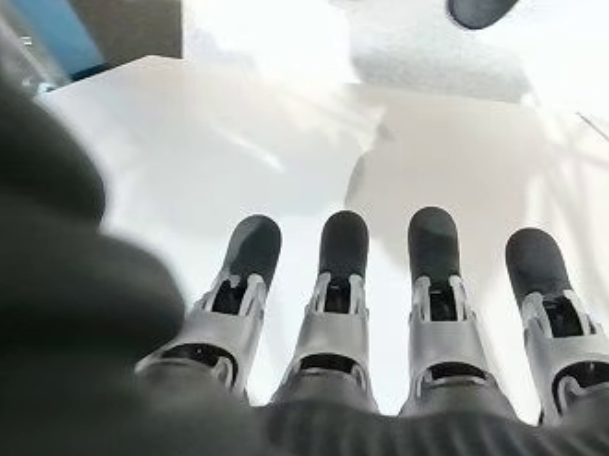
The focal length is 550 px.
Between the surface at (501,39) and the surface at (547,320), which is at greater depth?
the surface at (501,39)
Which object, the surface at (477,74) or the surface at (235,312), has more distance to the camera?
the surface at (477,74)
Give me the range from the camera to the surface at (148,85). Give it in cm. Roughly is fine.
roughly 45 cm
What is the distance between the camera and the surface at (61,41) in cm? Roughly is fine.
roughly 41 cm
For this image, is the surface at (571,344) less than 20 cm away from the camera?
yes
